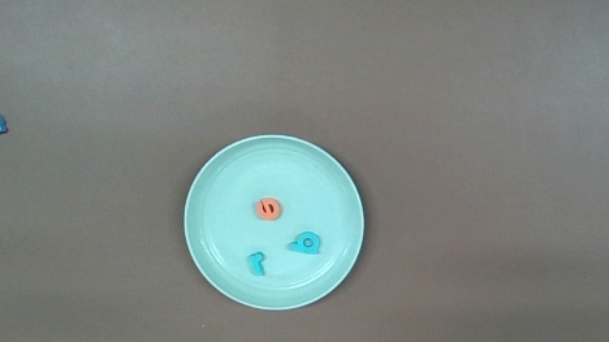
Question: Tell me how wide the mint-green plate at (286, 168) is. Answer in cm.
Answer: 19.8 centimeters.

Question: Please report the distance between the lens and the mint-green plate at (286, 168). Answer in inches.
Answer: 22.3 inches.

